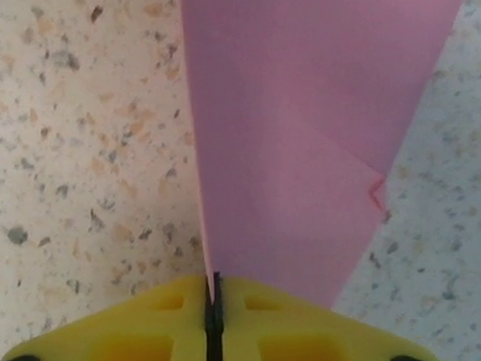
[request] In the gripper's frame, what's the up/down move from the current aim to the pink paper at 323,53?
[reply] Up: 3.1 centimetres
[request] How far should you strafe to line up with the pink paper at 323,53?
[reply] Right: 2.6 centimetres
[request] In the approach direction, what's the distance between the fingertips and the pink paper at 323,53?
[reply] 4.7 centimetres
